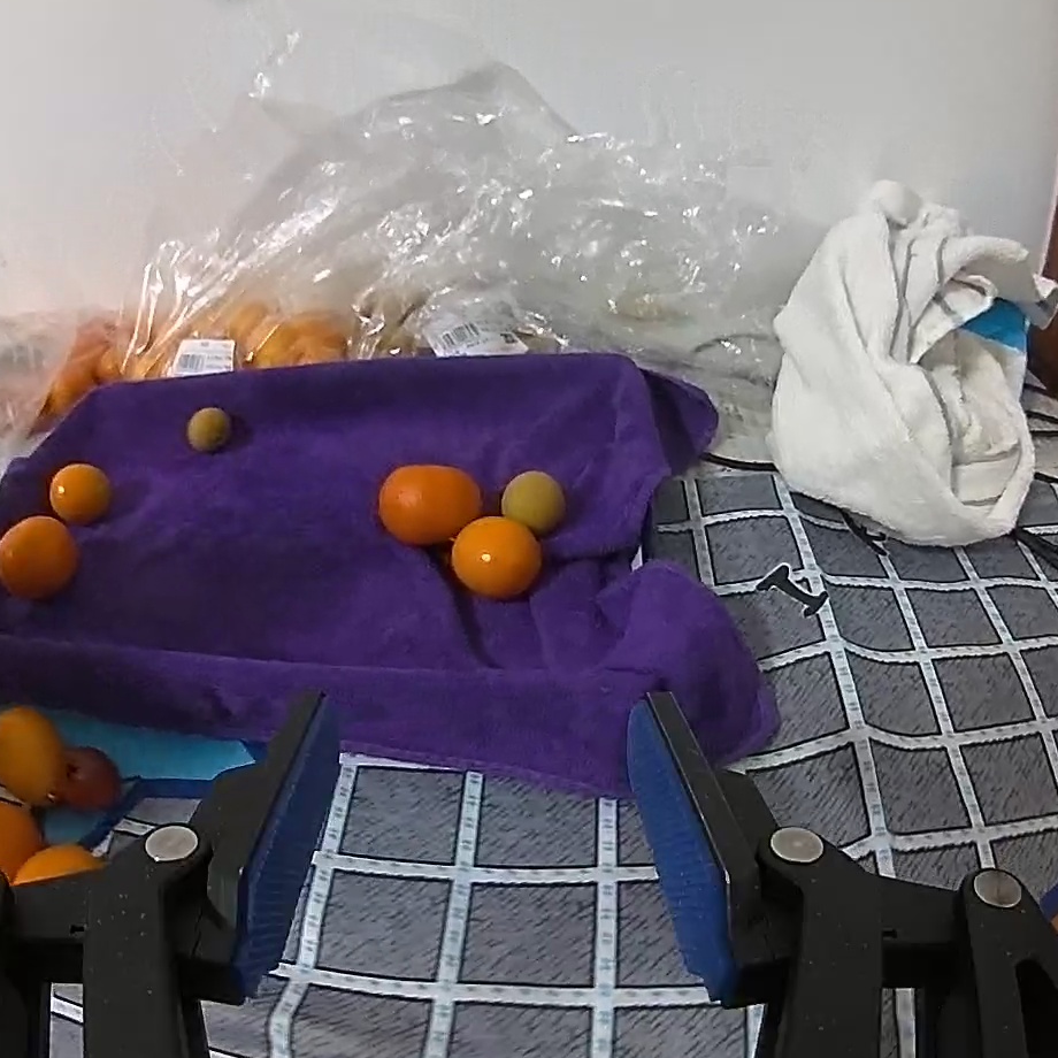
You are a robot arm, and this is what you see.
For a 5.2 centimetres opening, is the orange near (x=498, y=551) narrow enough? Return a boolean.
True
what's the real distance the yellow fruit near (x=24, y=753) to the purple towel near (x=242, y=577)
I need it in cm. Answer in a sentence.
The distance of the yellow fruit near (x=24, y=753) from the purple towel near (x=242, y=577) is about 12 centimetres.
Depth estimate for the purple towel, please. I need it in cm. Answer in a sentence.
The distance between the camera and the purple towel comes out to 30 centimetres.
